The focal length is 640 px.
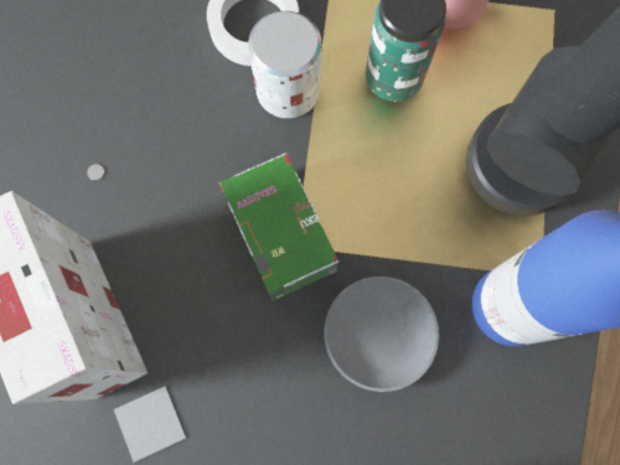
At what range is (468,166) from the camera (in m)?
0.721

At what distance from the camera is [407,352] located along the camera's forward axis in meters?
0.679

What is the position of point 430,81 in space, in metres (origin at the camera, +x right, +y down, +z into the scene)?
(0.143, -0.179, 0.758)

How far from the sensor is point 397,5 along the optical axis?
0.619 metres

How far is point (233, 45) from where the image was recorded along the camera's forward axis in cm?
74.2

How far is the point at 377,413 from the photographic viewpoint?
0.668 m

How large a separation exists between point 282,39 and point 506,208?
0.303 meters

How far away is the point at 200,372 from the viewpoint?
67.8 cm

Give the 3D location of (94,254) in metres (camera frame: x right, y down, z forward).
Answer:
(-0.237, 0.025, 0.704)

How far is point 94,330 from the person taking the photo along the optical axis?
0.563 metres

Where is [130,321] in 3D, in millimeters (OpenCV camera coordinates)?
(-195, 97, 691)

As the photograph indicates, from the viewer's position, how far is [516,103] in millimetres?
605

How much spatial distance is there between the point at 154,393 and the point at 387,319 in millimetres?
261

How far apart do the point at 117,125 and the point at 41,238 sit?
24.1 centimetres

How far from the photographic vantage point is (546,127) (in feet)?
1.864
